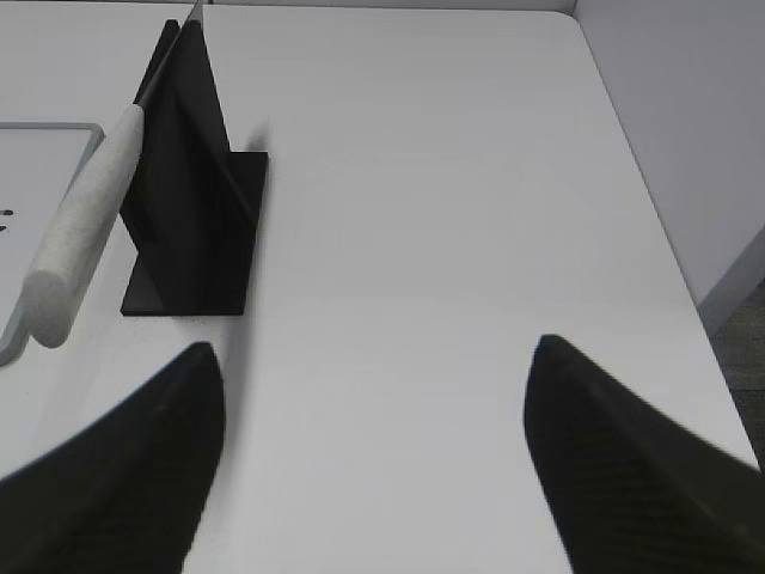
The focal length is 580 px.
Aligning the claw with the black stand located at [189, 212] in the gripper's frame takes 4 inches to the left and 2 inches down.
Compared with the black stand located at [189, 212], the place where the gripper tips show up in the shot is lower.
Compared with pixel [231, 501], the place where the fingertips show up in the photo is higher.
